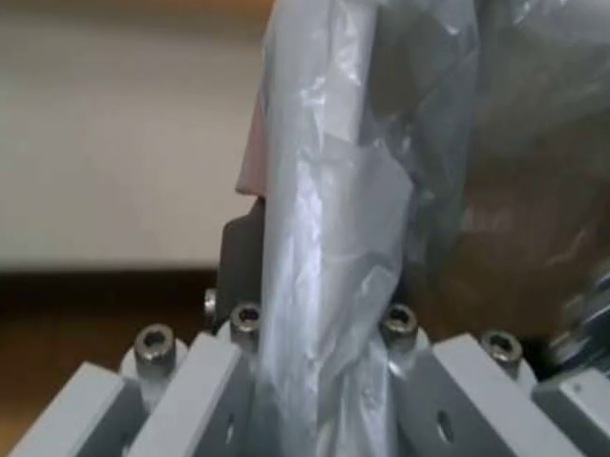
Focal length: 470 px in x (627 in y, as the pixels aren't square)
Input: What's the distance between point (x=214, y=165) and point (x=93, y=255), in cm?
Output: about 10 centimeters
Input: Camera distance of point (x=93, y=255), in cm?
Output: about 30 centimeters
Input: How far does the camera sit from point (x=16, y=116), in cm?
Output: about 25 centimeters
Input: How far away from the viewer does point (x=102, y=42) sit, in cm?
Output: about 25 centimeters
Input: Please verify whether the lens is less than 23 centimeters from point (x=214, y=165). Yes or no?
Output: no
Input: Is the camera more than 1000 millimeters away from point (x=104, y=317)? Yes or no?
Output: no
